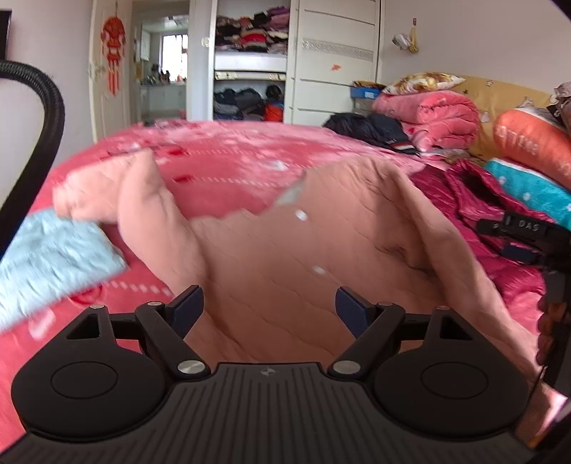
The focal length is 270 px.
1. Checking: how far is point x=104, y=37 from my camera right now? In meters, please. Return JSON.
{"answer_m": 1.71}
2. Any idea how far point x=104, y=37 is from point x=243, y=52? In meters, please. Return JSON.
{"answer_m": 1.47}
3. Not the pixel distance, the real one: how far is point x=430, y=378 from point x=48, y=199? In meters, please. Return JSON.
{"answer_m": 0.64}
